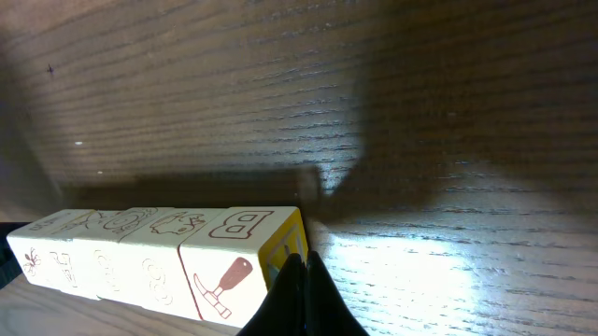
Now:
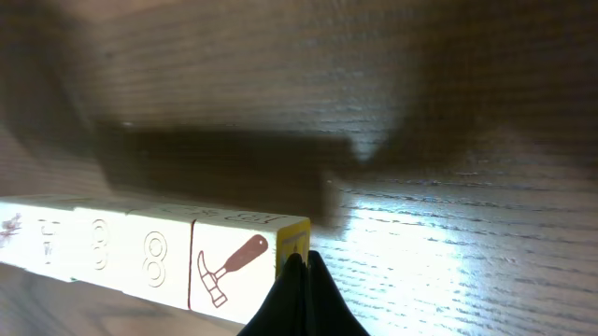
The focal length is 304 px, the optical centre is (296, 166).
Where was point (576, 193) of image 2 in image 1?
[567, 193]
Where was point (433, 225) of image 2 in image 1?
[412, 236]
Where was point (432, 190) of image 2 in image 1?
[408, 199]
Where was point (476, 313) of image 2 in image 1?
[467, 328]
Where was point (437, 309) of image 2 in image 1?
[425, 325]
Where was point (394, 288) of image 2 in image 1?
[377, 305]
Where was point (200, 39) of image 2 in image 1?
[142, 46]
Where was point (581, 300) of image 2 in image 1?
[580, 310]
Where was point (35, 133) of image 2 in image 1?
out of view
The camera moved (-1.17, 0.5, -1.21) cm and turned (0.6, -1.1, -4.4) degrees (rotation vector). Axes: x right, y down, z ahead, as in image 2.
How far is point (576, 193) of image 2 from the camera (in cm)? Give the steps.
Same point in image 1: (567, 193)
Lens distortion: small
Corrected for the turn = (567, 193) rotated by (-0.6, 1.1, 4.4) degrees = (575, 218)
Parallax in y = 218 - 193 = 25 px
Pixels from centre = 218 - 166 = 52 px
Depth = (focal length * move down - pixels from centre * move ahead) / parallax = (304 * 0.5 - 52 * (-1.21)) / 25 = (152 - (-62.92)) / 25 = 214.92 / 25 = 8.6 cm
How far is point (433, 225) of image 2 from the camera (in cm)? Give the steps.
Same point in image 1: (412, 236)
Lens distortion: small
Corrected for the turn = (412, 236) rotated by (-0.6, 1.1, 4.4) degrees = (413, 249)
Parallax in y = 249 - 225 = 24 px
Pixels from centre = 249 - 166 = 83 px
Depth = (focal length * move down - pixels from centre * move ahead) / parallax = (304 * 0.5 - 83 * (-1.21)) / 24 = (152 - (-100.43)) / 24 = 252.43 / 24 = 10.5 cm
